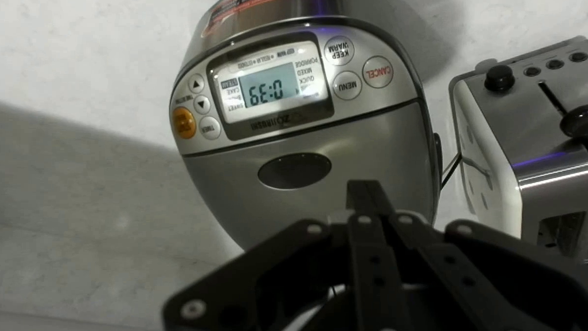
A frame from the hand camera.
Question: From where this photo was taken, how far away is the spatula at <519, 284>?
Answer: I don't see any spatula in this image.

Question: what depth is the spot at pixel <19, 154> at
Answer: The camera is separated from the spot at pixel <19, 154> by 0.562 metres.

Question: Locate a dark oval button and estimate the distance from the camera (meters).
Answer: <295, 170>, 0.281 metres

Question: Can you tell me which is farther away, the spot at pixel <310, 210> or the spot at pixel <112, 25>?
Answer: Checking the spot at pixel <310, 210> against the spot at pixel <112, 25>, the farther from the camera turns out to be the spot at pixel <112, 25>.

